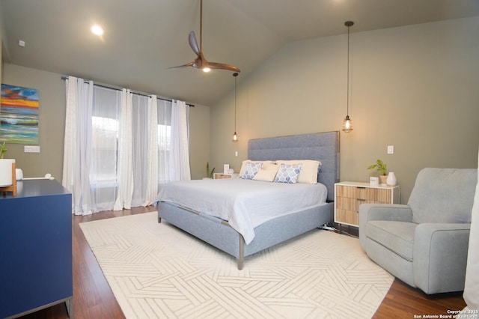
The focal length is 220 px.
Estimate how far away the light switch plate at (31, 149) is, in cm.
390.6
